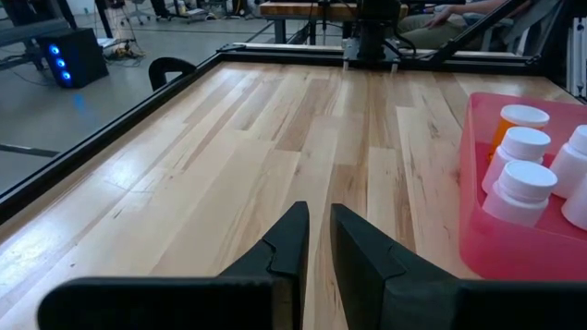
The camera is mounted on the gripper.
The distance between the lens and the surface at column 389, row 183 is thirty-four centimetres.
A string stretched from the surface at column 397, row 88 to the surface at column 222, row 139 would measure thirty-six centimetres.
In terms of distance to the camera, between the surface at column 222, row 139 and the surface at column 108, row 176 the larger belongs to the surface at column 222, row 139.
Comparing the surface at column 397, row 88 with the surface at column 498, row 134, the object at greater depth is the surface at column 397, row 88.
